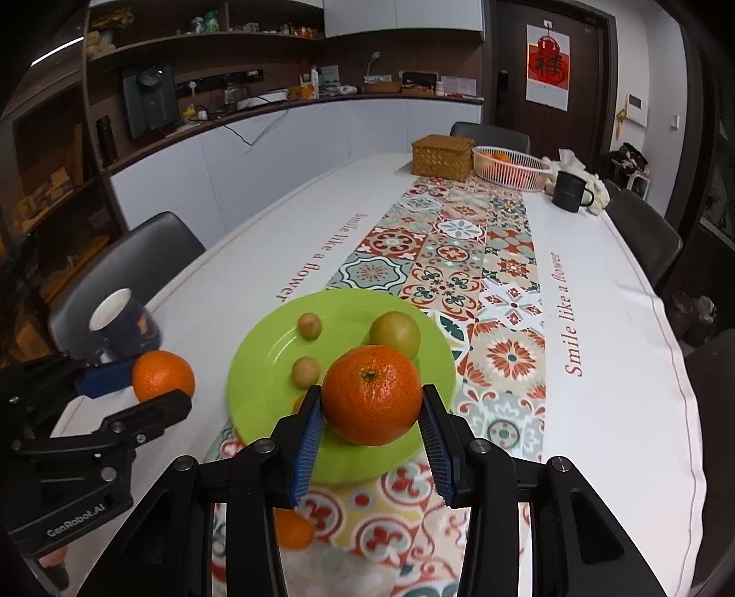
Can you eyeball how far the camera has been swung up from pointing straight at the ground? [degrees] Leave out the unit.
49
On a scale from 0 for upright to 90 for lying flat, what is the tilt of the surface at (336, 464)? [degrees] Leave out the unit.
76
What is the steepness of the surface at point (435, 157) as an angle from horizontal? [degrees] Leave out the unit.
90
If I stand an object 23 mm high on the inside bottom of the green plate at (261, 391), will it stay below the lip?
no
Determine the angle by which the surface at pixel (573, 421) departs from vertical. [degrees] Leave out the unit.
90
